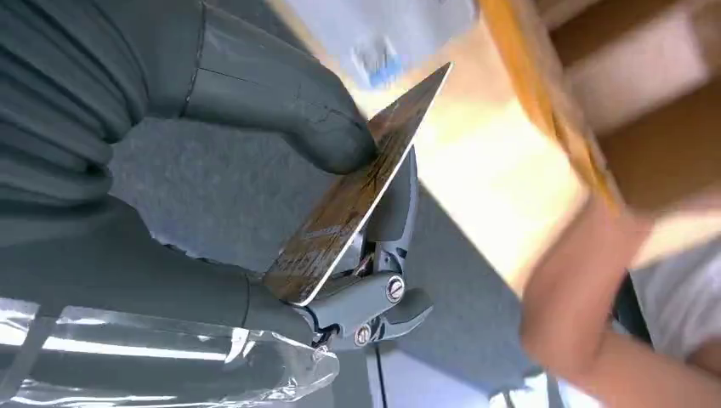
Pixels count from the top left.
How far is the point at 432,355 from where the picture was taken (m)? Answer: 2.49
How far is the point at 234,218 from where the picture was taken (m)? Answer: 1.34
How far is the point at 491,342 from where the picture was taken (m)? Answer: 2.51
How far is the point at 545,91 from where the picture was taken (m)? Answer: 0.19
